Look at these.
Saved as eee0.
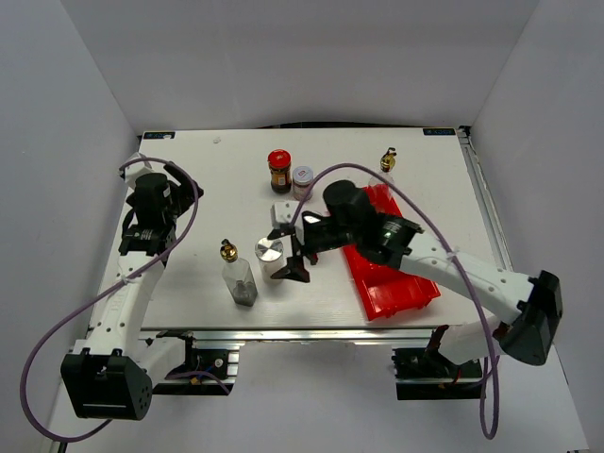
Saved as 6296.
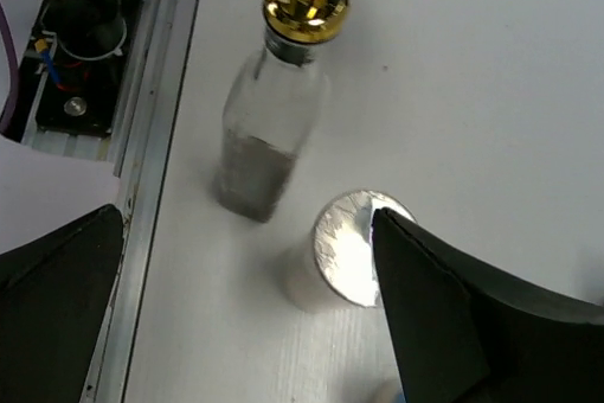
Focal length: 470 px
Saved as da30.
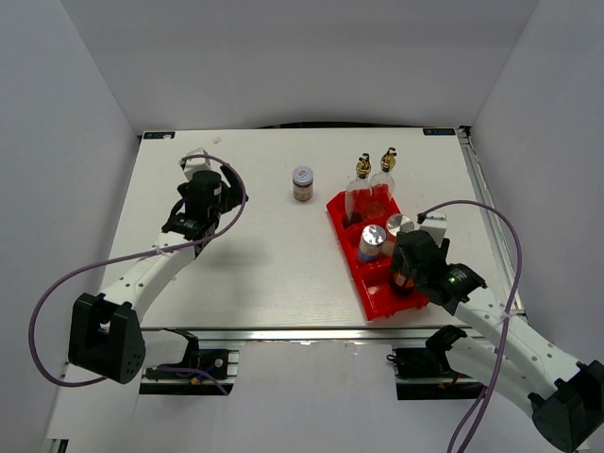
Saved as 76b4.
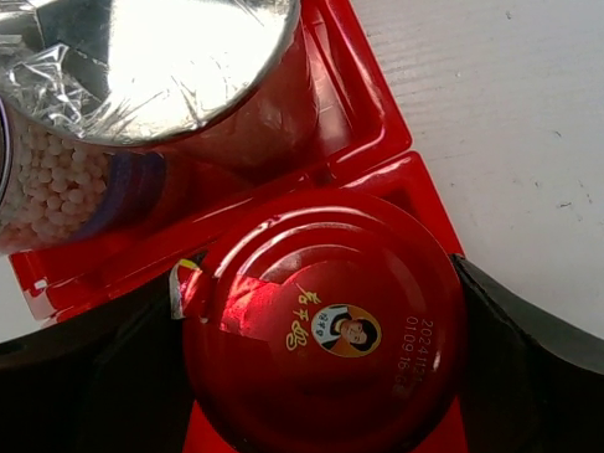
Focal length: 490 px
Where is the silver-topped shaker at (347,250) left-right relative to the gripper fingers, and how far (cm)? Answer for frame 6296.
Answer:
5.2 cm right
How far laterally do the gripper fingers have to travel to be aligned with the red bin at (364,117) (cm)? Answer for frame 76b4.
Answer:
1.1 cm right
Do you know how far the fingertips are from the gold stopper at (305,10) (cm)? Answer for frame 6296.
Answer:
8.6 cm
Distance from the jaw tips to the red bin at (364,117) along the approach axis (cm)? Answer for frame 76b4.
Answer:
5.7 cm
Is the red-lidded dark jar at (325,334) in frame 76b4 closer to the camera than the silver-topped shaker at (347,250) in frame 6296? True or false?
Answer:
True
